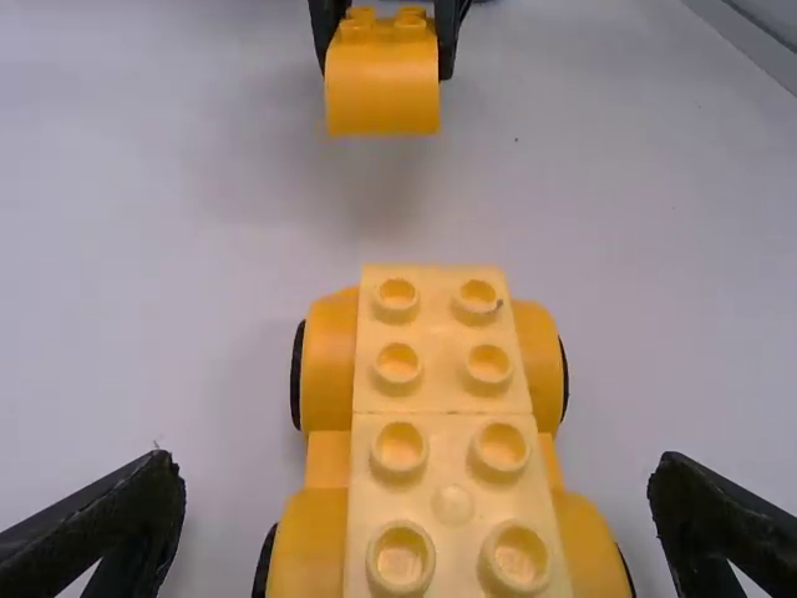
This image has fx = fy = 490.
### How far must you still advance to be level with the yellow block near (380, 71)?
0.081 m

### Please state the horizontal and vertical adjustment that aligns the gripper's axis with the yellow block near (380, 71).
0.009 m left, then 0.071 m up

